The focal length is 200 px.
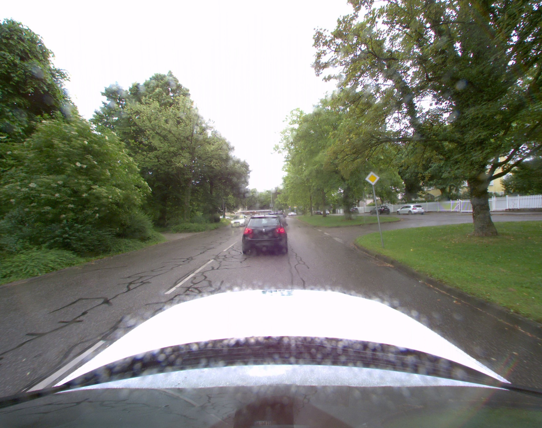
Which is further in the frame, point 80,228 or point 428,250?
point 80,228

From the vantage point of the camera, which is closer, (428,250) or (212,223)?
(428,250)

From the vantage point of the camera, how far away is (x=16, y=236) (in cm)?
671

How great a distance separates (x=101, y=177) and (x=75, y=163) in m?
1.13

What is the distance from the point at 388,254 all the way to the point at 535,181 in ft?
100

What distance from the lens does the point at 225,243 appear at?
10.7 meters

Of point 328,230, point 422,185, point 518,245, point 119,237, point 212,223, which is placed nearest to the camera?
point 518,245

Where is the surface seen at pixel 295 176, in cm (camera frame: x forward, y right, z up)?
(3398, 347, 605)

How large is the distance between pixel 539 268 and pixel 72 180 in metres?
13.8

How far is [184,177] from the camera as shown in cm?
2045

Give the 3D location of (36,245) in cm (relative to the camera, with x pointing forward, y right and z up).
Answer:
(711, -836, -112)

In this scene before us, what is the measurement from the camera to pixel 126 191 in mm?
8929

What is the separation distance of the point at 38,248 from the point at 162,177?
58.1 ft

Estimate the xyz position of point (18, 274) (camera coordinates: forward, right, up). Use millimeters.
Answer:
(5780, -7316, -1721)

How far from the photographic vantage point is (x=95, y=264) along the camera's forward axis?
25.1 feet

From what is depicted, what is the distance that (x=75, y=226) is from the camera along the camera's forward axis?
768 centimetres

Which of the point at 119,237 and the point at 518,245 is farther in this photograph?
the point at 119,237

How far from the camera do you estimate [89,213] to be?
782cm

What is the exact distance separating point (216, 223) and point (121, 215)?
54.9 feet

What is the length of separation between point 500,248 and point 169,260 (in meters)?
10.5

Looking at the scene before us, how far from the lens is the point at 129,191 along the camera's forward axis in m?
8.81

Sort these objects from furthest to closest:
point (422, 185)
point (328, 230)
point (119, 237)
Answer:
point (422, 185), point (328, 230), point (119, 237)

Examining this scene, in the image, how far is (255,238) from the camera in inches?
289
